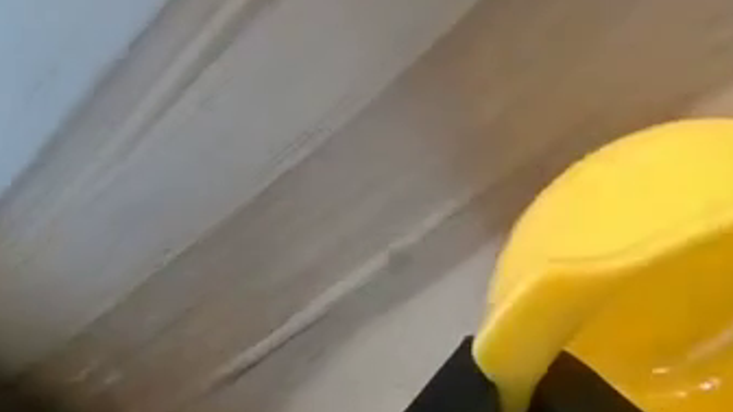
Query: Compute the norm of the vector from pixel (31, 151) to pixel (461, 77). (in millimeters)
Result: roughly 77 mm
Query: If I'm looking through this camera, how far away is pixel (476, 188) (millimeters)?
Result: roughly 126 mm
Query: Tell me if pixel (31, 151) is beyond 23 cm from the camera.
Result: no
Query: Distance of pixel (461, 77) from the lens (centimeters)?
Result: roughly 11.6 cm
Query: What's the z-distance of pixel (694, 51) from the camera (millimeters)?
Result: roughly 109 mm
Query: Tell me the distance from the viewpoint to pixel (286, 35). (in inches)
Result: roughly 4.6 in
